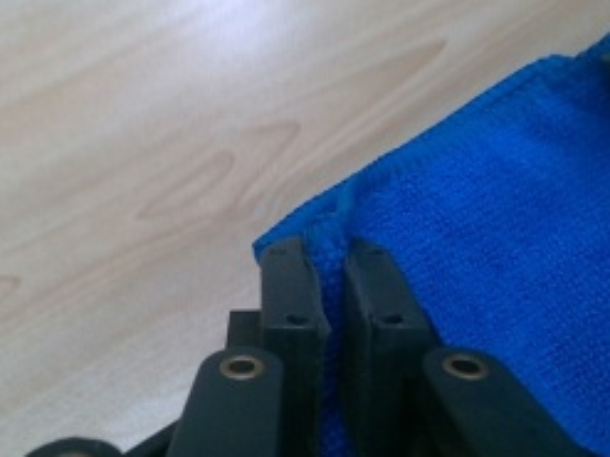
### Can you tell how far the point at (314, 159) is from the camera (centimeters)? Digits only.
17.6

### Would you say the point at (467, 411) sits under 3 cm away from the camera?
no

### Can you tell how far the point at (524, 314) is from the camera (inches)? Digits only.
4.3

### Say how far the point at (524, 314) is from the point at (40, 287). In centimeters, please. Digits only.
12.2

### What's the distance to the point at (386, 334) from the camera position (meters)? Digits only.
0.075

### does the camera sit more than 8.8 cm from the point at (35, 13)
yes

